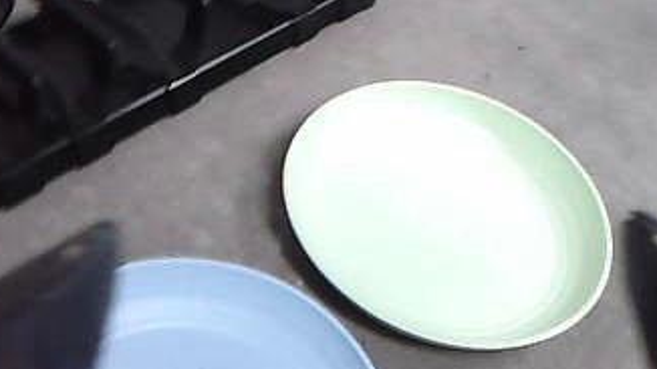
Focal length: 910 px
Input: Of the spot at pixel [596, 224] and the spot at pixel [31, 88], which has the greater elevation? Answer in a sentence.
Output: Of the spot at pixel [596, 224] and the spot at pixel [31, 88], the spot at pixel [31, 88] is higher.
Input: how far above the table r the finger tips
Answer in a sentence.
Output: The tool tip's height over the table is 31.4 cm.
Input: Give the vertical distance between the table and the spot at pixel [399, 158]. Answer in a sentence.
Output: The spot at pixel [399, 158] is 0.0 cm above the table.
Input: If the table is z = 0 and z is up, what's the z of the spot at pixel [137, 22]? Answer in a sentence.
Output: Relative to the table, the height of the spot at pixel [137, 22] is 2.2 cm.
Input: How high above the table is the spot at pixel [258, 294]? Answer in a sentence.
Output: Relative to the table, the height of the spot at pixel [258, 294] is 1.9 cm.
